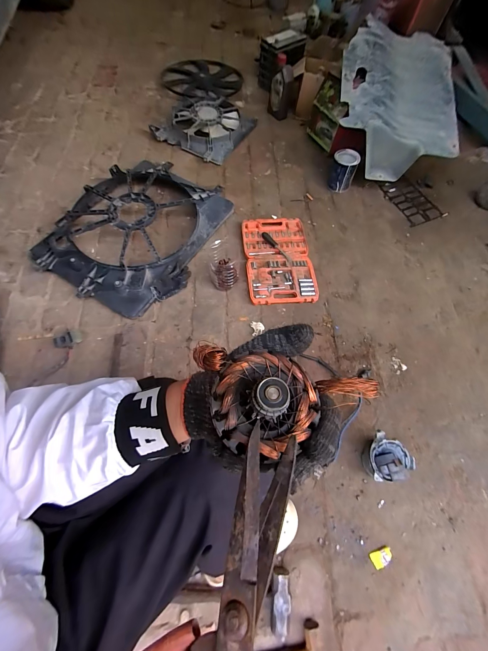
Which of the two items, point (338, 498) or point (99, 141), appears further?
point (99, 141)

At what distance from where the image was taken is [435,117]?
1.085 meters

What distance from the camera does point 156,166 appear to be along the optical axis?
1191 mm

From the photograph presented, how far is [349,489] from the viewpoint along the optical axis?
0.741m

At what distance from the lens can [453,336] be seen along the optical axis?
3.110 feet

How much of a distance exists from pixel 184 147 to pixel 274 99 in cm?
52.9

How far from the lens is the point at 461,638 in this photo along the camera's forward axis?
2.057ft

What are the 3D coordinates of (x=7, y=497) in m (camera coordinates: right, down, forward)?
(-0.207, 0.150, 0.235)

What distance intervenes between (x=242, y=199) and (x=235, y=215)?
4.53 inches

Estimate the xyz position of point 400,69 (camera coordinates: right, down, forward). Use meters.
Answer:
(0.657, -1.076, 1.132)

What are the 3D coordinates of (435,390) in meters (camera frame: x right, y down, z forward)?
(0.612, 0.206, 0.861)

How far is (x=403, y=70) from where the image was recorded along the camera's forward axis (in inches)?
44.61

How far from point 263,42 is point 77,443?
191.8 cm

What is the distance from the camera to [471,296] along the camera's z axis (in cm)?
102.0

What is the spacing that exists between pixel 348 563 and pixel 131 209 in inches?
53.51

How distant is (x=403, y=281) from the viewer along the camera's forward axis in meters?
1.030

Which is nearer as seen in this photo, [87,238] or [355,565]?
[355,565]

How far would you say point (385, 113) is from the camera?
1.031m

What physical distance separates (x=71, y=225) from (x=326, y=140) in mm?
1160

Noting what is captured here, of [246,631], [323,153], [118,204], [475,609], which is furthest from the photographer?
[323,153]

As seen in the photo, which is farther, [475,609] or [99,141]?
[99,141]

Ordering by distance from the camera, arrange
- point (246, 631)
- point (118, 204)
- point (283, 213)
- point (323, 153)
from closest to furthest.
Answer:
point (246, 631) < point (118, 204) < point (283, 213) < point (323, 153)

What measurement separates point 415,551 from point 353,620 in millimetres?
223
